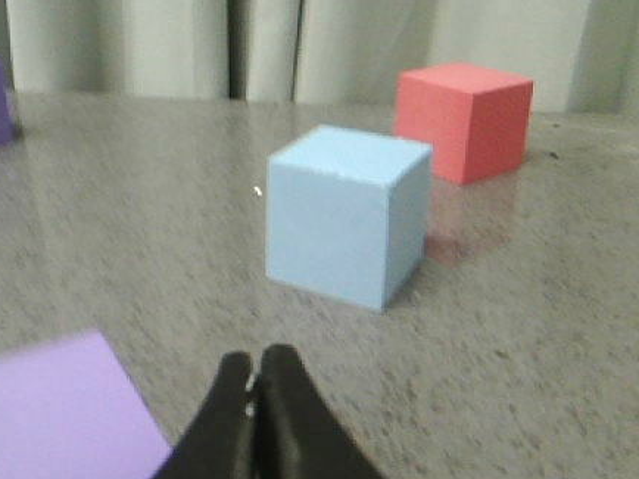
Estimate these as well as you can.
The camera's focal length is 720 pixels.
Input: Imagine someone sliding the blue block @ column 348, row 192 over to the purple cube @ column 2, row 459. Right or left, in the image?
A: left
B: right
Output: A
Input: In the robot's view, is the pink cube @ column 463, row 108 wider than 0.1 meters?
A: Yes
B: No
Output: B
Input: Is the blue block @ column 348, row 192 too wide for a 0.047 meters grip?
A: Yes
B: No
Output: A
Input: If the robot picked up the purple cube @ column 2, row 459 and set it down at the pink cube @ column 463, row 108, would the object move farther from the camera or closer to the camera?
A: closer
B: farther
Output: B
